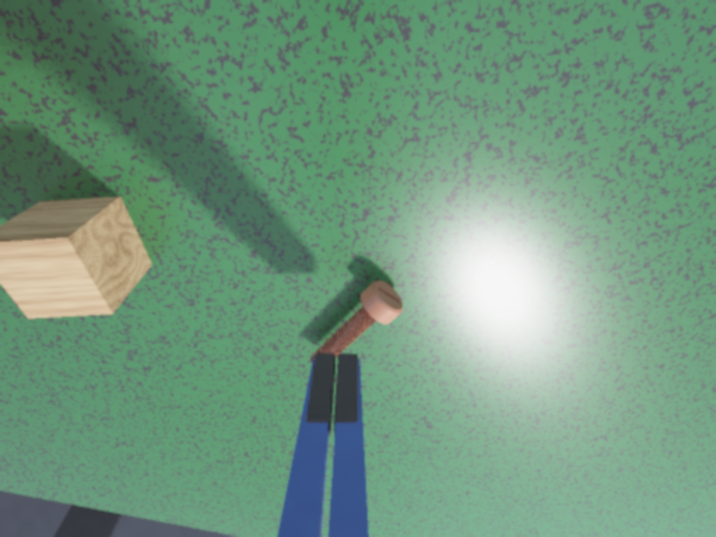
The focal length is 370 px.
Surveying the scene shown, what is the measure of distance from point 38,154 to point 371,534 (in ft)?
1.02

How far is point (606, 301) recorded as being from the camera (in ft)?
0.49

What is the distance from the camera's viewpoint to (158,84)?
103mm

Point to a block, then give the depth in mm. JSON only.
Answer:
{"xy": [72, 258], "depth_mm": 103}

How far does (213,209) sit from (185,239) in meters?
0.02

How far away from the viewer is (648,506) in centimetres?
25.5

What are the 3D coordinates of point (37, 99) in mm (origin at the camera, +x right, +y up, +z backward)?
(-91, 48, -105)

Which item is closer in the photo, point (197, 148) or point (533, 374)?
point (197, 148)

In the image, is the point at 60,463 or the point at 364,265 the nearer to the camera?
the point at 364,265

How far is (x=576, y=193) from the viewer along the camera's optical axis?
0.12 m

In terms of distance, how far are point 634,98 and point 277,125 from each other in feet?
0.34

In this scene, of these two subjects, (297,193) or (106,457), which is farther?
(106,457)

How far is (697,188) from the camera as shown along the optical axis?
0.12 metres

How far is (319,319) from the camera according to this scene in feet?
0.51

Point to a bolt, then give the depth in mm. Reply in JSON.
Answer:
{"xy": [375, 306], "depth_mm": 132}

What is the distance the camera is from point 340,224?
0.421 ft

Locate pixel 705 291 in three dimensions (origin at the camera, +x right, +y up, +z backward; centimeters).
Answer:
(13.8, -0.9, -14.6)

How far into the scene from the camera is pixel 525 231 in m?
0.13
